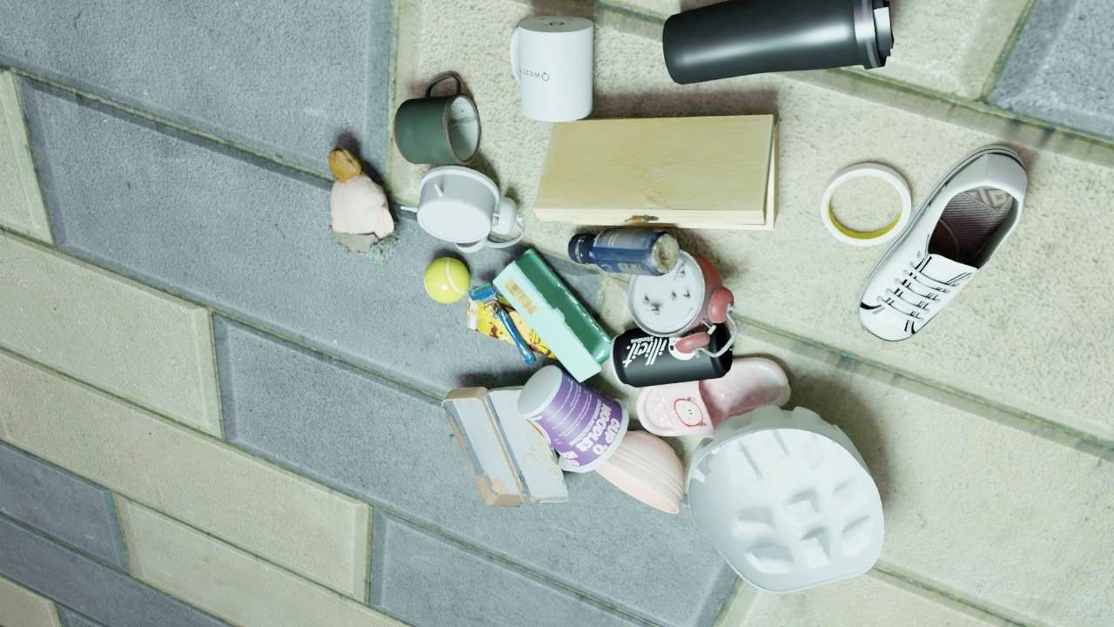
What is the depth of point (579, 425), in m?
1.07
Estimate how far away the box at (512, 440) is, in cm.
122.1
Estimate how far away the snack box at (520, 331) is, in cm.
115.5
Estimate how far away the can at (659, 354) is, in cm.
105.4
